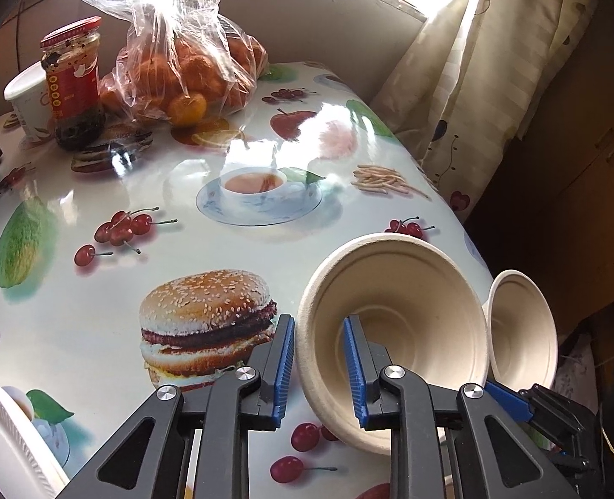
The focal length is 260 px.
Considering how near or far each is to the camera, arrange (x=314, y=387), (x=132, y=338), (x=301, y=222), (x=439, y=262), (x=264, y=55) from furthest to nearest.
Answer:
(x=264, y=55), (x=301, y=222), (x=439, y=262), (x=132, y=338), (x=314, y=387)

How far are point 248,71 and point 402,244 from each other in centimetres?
26.8

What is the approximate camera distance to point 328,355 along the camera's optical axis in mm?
146

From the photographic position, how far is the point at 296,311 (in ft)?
0.566

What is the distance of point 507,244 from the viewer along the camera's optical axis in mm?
713

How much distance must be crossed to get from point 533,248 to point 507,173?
0.271 m

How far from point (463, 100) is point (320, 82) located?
0.244 m

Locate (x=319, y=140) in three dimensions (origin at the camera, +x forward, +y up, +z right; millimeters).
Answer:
(283, 126, 14)

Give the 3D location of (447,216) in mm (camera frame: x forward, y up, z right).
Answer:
(273, 39, 163)

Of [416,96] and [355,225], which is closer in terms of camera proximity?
[355,225]

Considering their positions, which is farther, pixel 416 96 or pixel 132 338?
pixel 416 96

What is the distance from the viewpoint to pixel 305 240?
0.675ft

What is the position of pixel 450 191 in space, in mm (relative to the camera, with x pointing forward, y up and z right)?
(438, 112, 274)

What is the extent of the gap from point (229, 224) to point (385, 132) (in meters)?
0.260

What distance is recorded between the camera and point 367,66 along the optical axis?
489 millimetres

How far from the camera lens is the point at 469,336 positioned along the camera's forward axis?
147 millimetres

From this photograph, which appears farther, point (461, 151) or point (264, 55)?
point (461, 151)

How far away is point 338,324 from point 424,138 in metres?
0.573

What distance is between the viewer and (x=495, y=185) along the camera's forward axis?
0.715 metres

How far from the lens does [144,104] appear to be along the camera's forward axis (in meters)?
0.196

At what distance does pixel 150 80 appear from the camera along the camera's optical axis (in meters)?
0.187

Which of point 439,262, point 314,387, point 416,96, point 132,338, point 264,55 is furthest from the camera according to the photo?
point 416,96

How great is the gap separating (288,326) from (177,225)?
12.0cm
